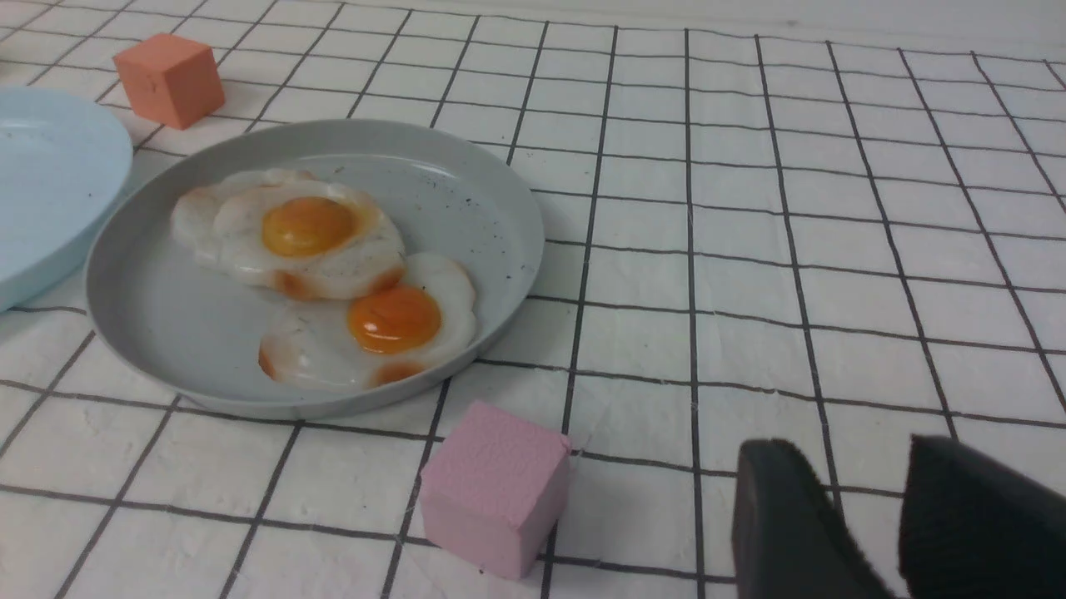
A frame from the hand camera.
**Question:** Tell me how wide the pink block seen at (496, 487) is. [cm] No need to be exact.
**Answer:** 4 centimeters.

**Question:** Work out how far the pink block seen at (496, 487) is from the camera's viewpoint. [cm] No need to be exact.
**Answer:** 22 centimeters.

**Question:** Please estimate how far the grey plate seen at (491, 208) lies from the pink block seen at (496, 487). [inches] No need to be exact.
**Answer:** 7 inches.

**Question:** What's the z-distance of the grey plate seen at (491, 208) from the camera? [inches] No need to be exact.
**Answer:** 14 inches.

